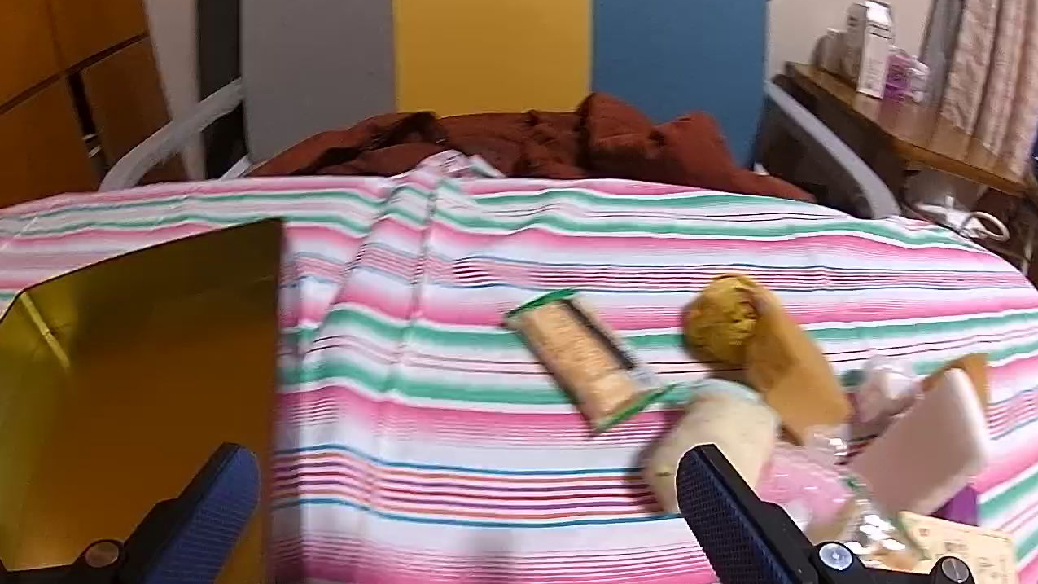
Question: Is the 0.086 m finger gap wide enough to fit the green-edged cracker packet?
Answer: yes

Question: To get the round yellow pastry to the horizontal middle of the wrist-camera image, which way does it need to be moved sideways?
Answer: left

